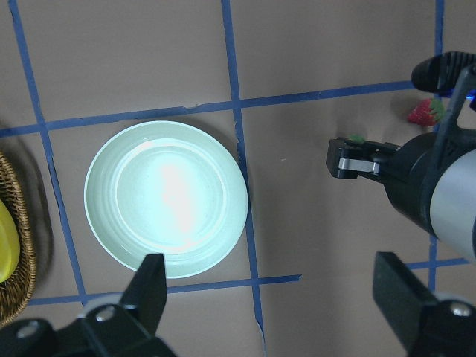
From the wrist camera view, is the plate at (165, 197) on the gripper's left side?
yes
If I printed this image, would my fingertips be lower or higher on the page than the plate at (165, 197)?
lower
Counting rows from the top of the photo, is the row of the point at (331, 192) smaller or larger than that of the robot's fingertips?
smaller
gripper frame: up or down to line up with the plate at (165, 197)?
down
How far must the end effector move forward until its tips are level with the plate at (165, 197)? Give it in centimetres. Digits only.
27.2
